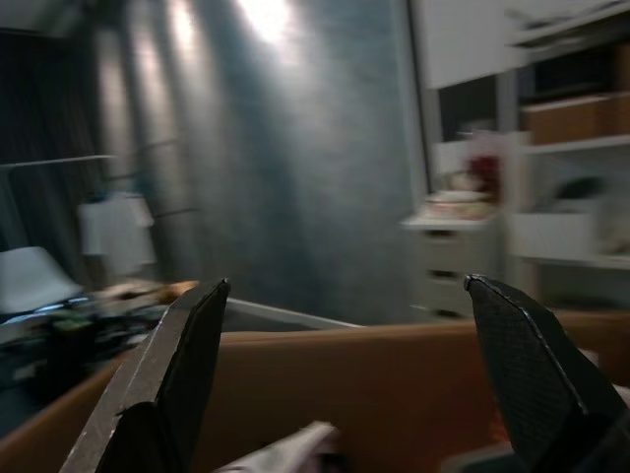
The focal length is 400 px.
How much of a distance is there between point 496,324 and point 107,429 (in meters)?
0.082

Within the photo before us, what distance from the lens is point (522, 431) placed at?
0.082 meters

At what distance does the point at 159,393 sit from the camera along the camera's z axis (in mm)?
67

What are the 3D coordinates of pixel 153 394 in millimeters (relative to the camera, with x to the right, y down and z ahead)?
(-28, 28, 67)

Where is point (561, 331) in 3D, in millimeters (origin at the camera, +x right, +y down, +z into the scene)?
(50, 21, 81)

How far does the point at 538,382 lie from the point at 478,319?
2.9cm

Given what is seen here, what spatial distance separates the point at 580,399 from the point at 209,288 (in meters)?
0.078

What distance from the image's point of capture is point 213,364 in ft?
0.301

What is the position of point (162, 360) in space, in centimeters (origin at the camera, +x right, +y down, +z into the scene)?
(-2.8, 2.4, 7.3)

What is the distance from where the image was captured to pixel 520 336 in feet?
0.276

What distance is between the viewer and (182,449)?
7.4 cm

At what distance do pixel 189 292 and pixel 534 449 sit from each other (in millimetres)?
81

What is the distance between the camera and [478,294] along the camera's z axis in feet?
0.348

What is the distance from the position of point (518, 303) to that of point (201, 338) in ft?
0.229

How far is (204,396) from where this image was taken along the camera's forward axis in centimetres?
8.6

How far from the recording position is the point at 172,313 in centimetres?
8.6

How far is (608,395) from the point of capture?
69 mm
